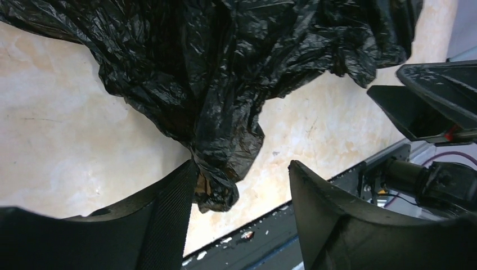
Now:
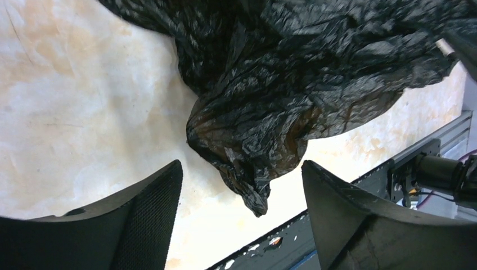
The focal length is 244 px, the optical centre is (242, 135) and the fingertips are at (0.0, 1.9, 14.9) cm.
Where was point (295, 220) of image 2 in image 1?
[267, 216]
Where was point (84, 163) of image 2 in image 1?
[61, 157]
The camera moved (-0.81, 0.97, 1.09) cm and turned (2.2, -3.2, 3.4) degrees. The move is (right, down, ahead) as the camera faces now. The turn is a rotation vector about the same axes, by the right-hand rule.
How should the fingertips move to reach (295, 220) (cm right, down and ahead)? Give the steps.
Same point in image 1: (267, 216)
Lens distortion: small
Corrected for the turn = (267, 216) rotated by (-2.2, 3.2, -3.4) degrees = (286, 225)
Disparity in x = 286 - 295 = -9 px, too small to triangulate
Depth ≈ 29.6 cm
Right of the camera = (x - centre x) * depth / focal length = (295 - 242) * 29.6 / 244 = 6.4 cm
Down from the camera = (y - centre y) * depth / focal length = (220 - 135) * 29.6 / 244 = 10.3 cm
From the fingertips = (right, down, depth) - fingertips = (6.4, 10.3, 29.6) - (0.0, 1.9, 14.9) = (6.4, 8.4, 14.7) cm
Between the fingers? no
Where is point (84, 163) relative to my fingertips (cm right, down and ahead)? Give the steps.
Same point in image 1: (61, 157)
Lens distortion: small
Corrected for the turn = (61, 157) rotated by (-2.2, 3.2, -3.4) degrees = (82, 175)
Disparity in y = 175 - 163 = 12 px
Pixels from centre = 175 - 135 = 40 px
Depth = (focal length * move down - pixels from centre * move ahead) / disparity = (244 * 0.97 - 40 * 1.09) / 12 = (236.68 - 43.6) / 12 = 193.08 / 12 = 16.1 cm
Right of the camera ≈ -10.6 cm
Down from the camera ≈ 1.9 cm
From the fingertips = (right, down, depth) - fingertips = (-10.6, 1.9, 16.1) - (0.0, 1.9, 14.9) = (-10.6, 0.0, 1.2) cm
Between the fingers? no
